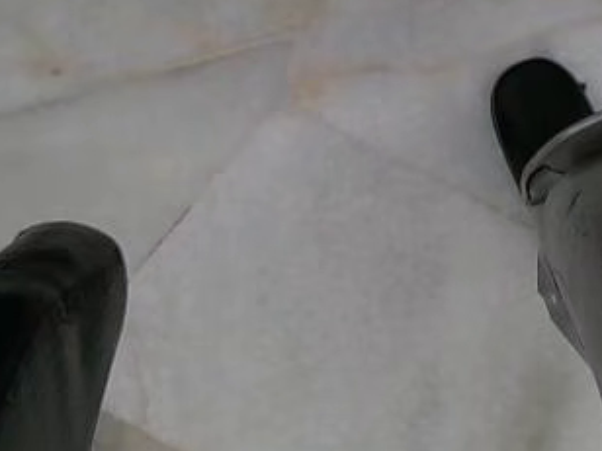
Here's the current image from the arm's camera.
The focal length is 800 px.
Question: Please estimate how far pixel x=194, y=350 lies from pixel x=421, y=188. Measure in m.
Answer: 0.236 m

Question: How far is pixel x=274, y=22 to pixel x=171, y=264? Measure in m.
Answer: 0.217 m

Question: Please report the distance between the lens and pixel x=194, y=350. Measure in m.
Answer: 0.673 m

Question: From this vantage point, how far off is pixel x=403, y=407? Measure in m.
Answer: 0.644 m

Question: In this picture, how far from the camera is pixel x=286, y=73? Measure in m.
Answer: 0.616 m

Question: Give me the depth of pixel x=274, y=22. Measure in m.
Answer: 0.611 m

